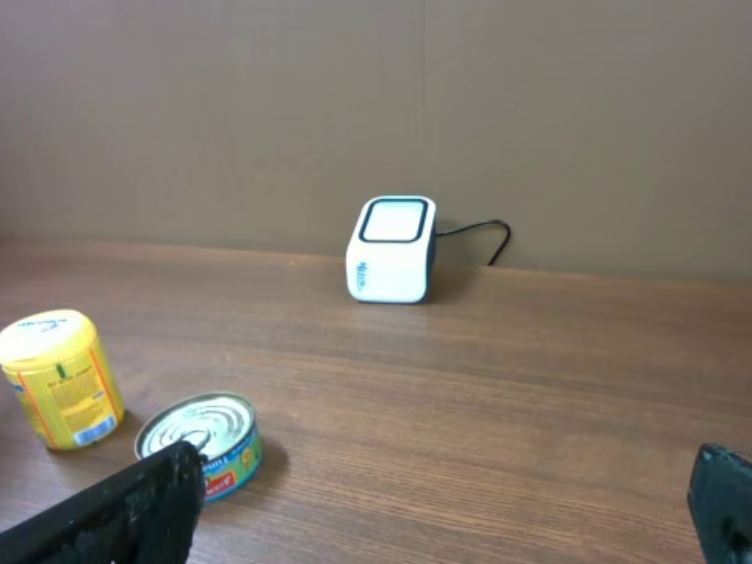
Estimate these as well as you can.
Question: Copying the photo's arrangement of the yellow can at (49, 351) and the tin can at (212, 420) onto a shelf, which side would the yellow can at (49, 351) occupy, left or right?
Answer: left

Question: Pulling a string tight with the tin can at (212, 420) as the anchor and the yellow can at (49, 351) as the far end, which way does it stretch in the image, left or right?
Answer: left

